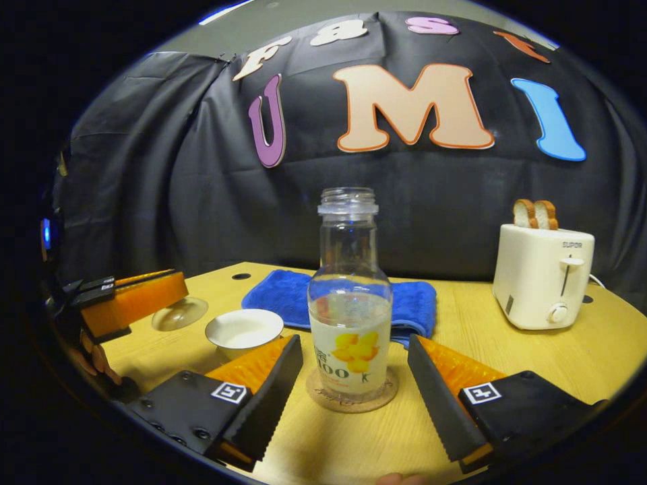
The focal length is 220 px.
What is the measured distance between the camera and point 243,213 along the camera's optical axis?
70.2 centimetres

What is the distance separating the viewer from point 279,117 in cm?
46.8

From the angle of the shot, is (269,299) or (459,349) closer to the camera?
(459,349)

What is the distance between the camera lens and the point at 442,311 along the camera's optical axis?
12.53 inches

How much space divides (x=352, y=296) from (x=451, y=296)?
360mm

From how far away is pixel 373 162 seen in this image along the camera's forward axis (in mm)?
476

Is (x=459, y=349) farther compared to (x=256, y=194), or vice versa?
(x=256, y=194)

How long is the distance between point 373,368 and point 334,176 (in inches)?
19.86

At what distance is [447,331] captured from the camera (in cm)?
25.2

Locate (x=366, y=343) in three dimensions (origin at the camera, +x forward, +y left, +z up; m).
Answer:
(0.127, -0.026, -0.077)

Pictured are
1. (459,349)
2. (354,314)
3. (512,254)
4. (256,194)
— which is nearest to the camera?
(354,314)

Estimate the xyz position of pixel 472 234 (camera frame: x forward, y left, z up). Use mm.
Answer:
(400, -334, 24)

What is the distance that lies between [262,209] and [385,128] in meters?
0.444

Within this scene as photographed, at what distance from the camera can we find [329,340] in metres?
0.131

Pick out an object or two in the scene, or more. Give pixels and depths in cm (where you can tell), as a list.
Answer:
- open teacup (244,329): 21.2 cm
- water bottle (350,316)

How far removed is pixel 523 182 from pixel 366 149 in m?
0.391

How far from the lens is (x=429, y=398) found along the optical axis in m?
0.074

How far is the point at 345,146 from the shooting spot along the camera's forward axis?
496 millimetres
